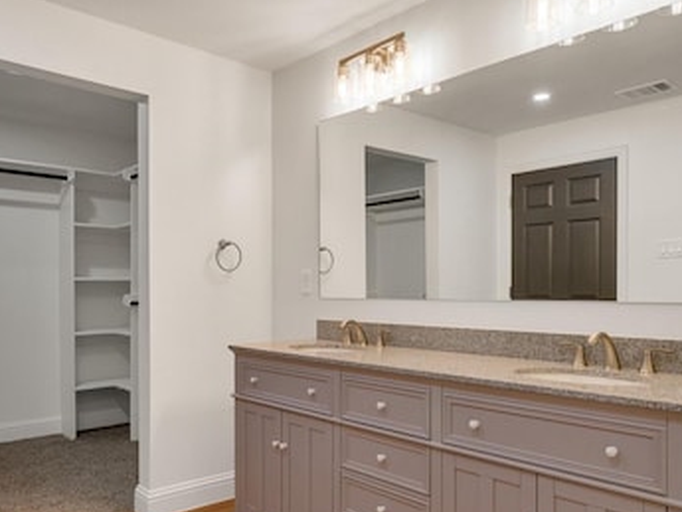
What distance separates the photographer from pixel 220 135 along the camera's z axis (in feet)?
10.7

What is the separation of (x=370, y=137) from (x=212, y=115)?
0.91m

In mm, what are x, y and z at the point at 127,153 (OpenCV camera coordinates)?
(-1817, -863, 5005)

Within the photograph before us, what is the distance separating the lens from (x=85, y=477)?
3.40m

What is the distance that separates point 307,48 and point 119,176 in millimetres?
2098

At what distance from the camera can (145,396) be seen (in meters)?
2.93

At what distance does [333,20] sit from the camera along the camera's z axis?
2.93 m

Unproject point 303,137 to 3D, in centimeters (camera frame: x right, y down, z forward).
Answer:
(-21, -64, 330)

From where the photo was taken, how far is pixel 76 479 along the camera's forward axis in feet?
11.0

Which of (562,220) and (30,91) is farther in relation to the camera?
(30,91)

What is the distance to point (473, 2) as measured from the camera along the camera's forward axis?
252 centimetres

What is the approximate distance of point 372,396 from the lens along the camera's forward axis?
2117mm

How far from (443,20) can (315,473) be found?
1.95 m

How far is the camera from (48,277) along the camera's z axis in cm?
444

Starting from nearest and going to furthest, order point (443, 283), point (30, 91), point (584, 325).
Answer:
point (584, 325)
point (443, 283)
point (30, 91)

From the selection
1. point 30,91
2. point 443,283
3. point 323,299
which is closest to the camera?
point 443,283

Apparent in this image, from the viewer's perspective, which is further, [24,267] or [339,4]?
[24,267]

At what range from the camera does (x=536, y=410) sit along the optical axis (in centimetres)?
166

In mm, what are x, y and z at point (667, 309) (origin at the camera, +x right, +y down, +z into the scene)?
(1024, 175, 1959)

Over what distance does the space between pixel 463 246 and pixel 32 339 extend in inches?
135

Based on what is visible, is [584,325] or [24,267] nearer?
[584,325]

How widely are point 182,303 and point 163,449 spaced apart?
76 centimetres

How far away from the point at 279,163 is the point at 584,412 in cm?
233
